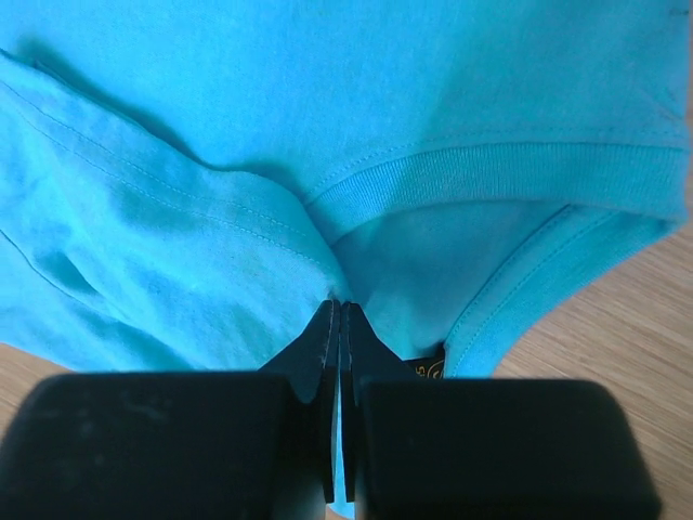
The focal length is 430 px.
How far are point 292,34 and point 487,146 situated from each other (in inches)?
2.61

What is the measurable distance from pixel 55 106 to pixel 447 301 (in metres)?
0.16

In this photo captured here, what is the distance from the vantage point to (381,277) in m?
0.15

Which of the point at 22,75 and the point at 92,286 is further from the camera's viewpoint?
the point at 92,286

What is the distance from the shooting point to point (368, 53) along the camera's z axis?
0.12 meters

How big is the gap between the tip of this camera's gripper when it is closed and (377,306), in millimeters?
17

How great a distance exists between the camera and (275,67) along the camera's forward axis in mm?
131

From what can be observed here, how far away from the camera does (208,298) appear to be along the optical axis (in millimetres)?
166

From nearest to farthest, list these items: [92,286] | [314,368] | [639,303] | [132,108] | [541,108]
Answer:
1. [314,368]
2. [541,108]
3. [639,303]
4. [132,108]
5. [92,286]

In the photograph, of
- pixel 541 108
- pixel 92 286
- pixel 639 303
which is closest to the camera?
pixel 541 108

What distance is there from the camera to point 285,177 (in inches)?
5.84

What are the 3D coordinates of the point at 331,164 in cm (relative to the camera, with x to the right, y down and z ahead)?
(-0.5, -3.2, 14.1)

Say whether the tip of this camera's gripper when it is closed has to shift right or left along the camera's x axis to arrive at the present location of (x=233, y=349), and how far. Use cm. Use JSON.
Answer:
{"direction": "left", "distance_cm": 4.3}

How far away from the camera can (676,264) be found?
0.12 m

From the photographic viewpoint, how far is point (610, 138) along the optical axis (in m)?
0.11

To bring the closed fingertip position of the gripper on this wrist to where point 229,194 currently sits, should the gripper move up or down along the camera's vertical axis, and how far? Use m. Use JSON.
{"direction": "up", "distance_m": 0.041}

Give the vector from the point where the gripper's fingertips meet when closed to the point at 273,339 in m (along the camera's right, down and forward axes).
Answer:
(-0.026, 0.013, 0.017)

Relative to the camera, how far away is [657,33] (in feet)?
0.32

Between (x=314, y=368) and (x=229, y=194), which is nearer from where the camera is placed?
(x=314, y=368)

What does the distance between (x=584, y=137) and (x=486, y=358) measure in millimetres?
84

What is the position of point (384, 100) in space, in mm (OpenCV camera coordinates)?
(11, -47, 126)

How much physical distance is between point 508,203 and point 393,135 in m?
0.04

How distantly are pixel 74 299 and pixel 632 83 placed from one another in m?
0.24

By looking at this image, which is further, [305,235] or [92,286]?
[92,286]

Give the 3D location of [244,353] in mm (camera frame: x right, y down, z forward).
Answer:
(-42, 38, 170)

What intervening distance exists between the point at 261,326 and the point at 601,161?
4.94 inches

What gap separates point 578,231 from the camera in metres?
0.13
